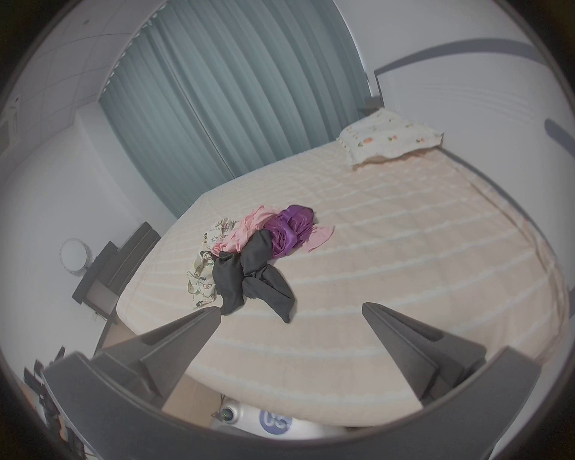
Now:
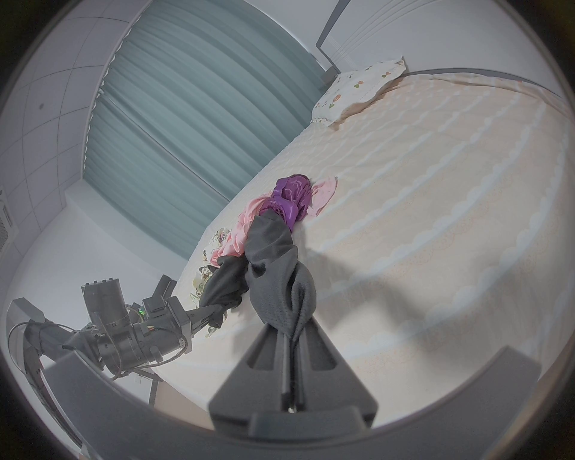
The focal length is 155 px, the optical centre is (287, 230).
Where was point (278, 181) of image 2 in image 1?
[290, 206]
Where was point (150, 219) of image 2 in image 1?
[150, 165]
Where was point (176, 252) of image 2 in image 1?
[166, 204]
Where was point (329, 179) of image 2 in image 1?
[328, 226]
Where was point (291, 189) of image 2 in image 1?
[297, 221]
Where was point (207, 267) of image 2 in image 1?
[209, 253]
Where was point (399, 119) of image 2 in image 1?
[405, 197]
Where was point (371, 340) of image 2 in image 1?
[313, 350]
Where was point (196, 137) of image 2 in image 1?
[224, 105]
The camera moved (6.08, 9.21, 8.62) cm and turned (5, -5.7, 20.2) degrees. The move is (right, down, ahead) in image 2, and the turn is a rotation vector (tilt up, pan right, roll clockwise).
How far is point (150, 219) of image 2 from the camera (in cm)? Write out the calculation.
Match in image 1: (150, 165)
Lens distortion: too large to triangulate
Depth by eye ≈ 199.7 cm
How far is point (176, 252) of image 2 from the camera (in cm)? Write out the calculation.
Match in image 1: (166, 204)
Lens distortion: too large to triangulate
Depth by eye ≈ 249.5 cm
